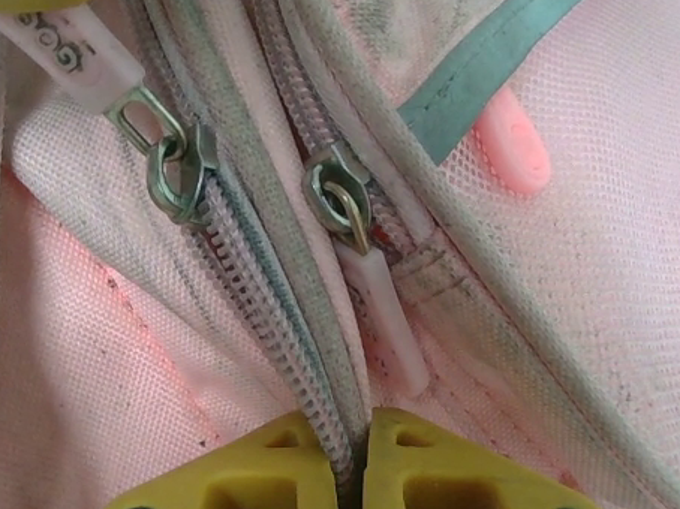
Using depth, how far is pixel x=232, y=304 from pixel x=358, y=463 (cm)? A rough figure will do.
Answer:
Approx. 3 centimetres.
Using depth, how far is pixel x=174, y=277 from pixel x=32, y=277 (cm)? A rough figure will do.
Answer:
Approx. 2 centimetres.
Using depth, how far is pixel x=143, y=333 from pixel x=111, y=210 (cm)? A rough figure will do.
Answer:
Approx. 2 centimetres.
